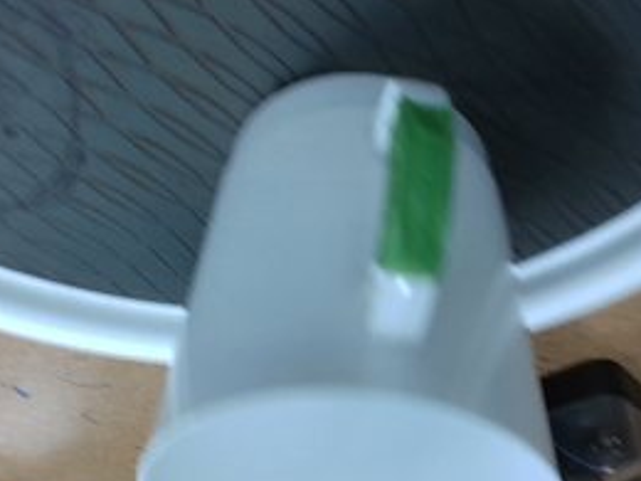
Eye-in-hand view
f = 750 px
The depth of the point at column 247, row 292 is 12.6 centimetres.
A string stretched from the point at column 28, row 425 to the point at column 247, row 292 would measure 61.6 centimetres.
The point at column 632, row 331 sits 53.1 centimetres from the camera.
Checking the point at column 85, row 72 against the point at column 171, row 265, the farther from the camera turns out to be the point at column 171, row 265.
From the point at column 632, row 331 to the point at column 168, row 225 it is 42.5 centimetres.
